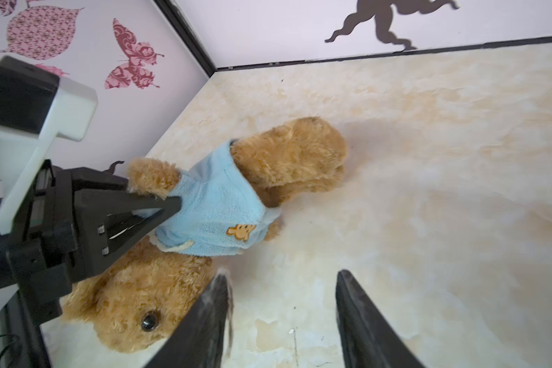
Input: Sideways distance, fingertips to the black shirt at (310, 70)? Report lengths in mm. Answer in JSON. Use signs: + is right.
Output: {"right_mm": null}
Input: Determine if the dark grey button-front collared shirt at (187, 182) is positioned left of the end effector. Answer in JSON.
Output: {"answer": null}
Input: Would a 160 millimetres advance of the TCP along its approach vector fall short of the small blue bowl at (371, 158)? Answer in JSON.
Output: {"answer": null}
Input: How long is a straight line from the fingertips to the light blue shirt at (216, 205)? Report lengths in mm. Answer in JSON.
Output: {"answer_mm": 148}
